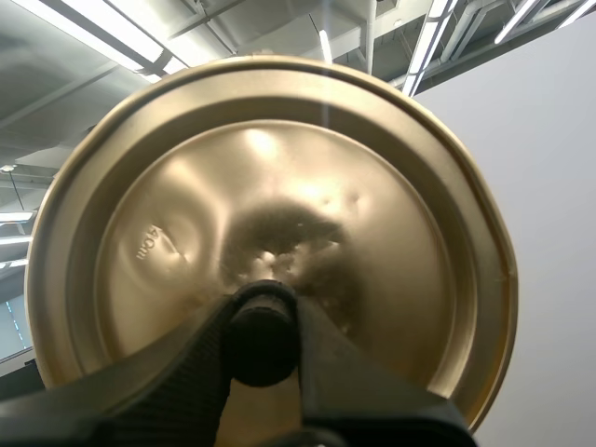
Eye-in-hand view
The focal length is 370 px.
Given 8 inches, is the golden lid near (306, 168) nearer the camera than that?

Yes

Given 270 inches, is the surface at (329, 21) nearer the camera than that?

Yes

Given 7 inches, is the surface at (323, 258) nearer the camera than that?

Yes

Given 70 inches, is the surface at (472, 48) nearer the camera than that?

No

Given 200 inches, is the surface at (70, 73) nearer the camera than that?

Yes

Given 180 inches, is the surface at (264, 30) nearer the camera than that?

Yes

